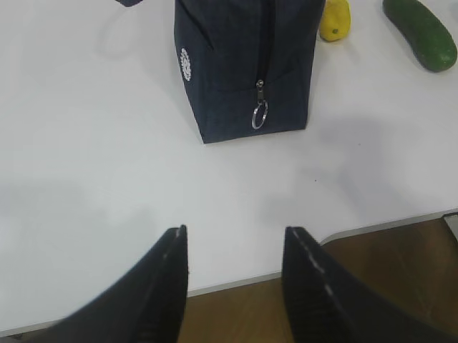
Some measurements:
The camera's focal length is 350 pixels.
The arm's lateral step to align the jaws with the small white round logo at pixel (184,57) is 2 inches to the left.
Projected onto the approach axis, the distance from the fingertips to the small white round logo at pixel (184,57) comes to 12 inches.
